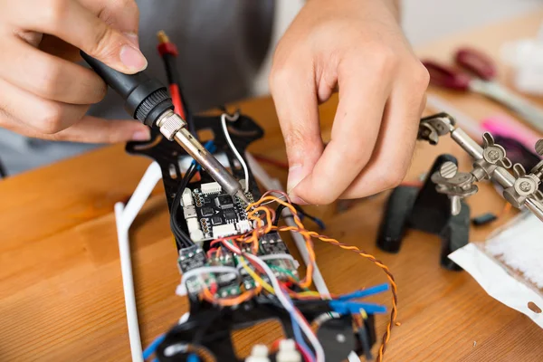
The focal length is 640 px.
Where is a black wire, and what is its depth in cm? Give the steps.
Location: (176, 207)
Edge pixels: (178, 246), (191, 165)
Apparent size = sqrt((191 - 178)**2 + (246 - 165)**2) = 82 px
Physical size ~ 4.6 cm
Depth = focal length * physical size / apparent size = 640 * 4.6 / 82 = 35.9 cm
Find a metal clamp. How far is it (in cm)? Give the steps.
Location: (454, 185)
Edge pixels: (442, 165), (462, 198)
Apparent size = sqrt((462 - 442)**2 + (198 - 165)**2) = 39 px
Physical size ~ 2.4 cm
Depth = focal length * physical size / apparent size = 640 * 2.4 / 39 = 39.4 cm
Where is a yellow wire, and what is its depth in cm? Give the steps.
Location: (257, 277)
Edge pixels: (240, 261), (274, 293)
Apparent size = sqrt((274 - 240)**2 + (293 - 261)**2) = 47 px
Physical size ~ 2.4 cm
Depth = focal length * physical size / apparent size = 640 * 2.4 / 47 = 32.7 cm
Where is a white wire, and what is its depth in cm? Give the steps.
Location: (234, 148)
Edge pixels: (223, 113), (248, 191)
Apparent size = sqrt((248 - 223)**2 + (191 - 113)**2) = 82 px
Physical size ~ 5.6 cm
Depth = focal length * physical size / apparent size = 640 * 5.6 / 82 = 43.7 cm
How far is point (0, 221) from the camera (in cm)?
44.4
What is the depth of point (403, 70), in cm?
37.9
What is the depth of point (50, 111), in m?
0.38
